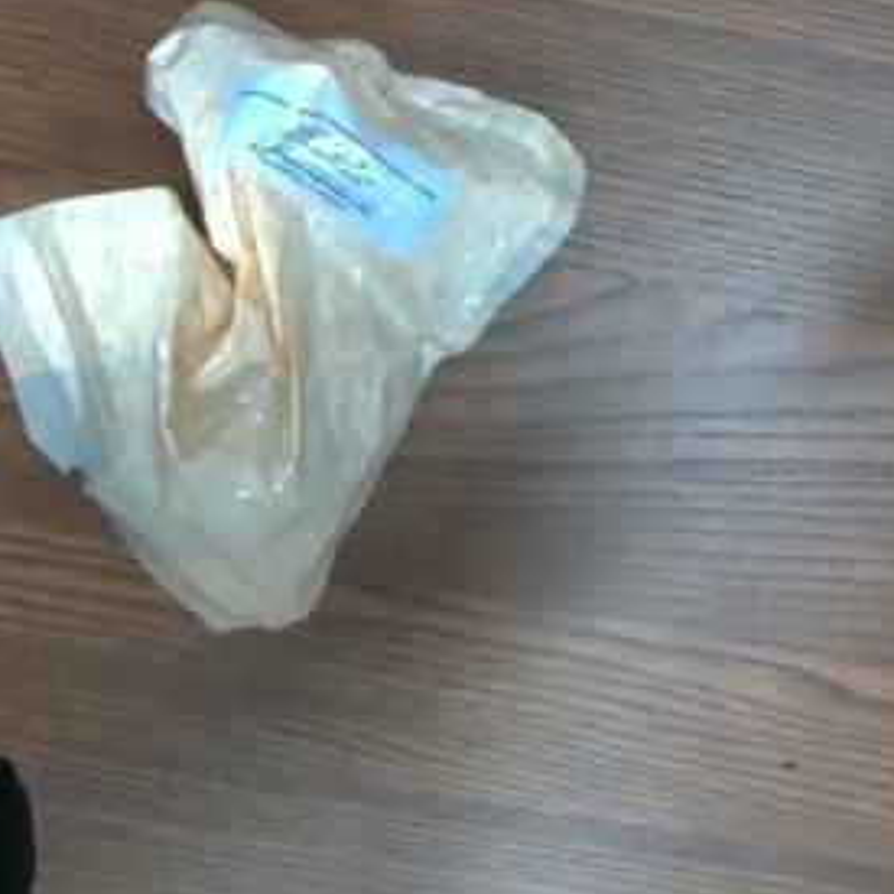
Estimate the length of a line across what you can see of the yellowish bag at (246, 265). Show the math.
Physical size ≈ 15.9 cm
Opposite edges: (92, 492), (385, 62)
Size in pixels = √((385 - 92)² + (492 - 62)²) = 520 px
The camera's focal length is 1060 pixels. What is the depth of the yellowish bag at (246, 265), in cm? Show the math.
Depth = focal length × physical size / size in pixels = 1060 × 15.9 / 520 = 32.4 cm
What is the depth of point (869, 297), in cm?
37.6
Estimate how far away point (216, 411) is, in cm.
30.4
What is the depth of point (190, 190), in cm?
36.0
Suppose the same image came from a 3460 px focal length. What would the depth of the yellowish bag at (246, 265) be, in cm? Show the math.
Depth = focal length × physical size / size in pixels = 3460 × 15.9 / 520 = 105.8 cm
